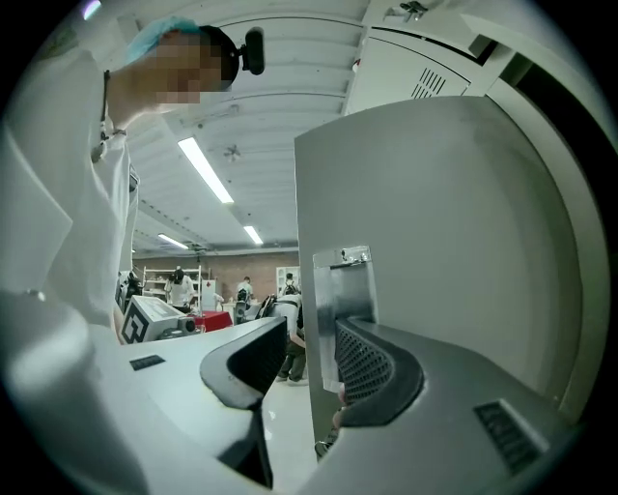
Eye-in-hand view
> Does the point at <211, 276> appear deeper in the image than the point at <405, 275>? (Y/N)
Y.
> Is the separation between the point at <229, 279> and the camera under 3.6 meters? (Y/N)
N.
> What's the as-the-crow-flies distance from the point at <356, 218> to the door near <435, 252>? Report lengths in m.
Approx. 0.06 meters.
